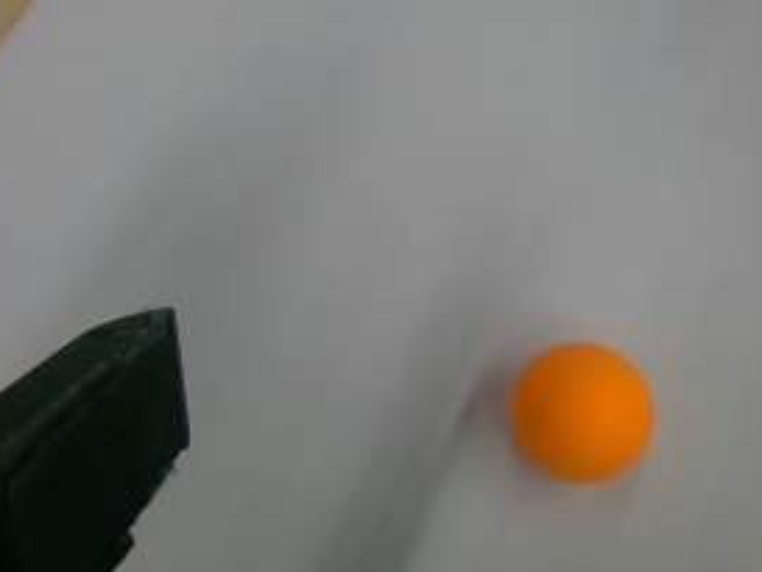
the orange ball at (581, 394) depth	6.5 in
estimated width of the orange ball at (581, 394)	1.5 in
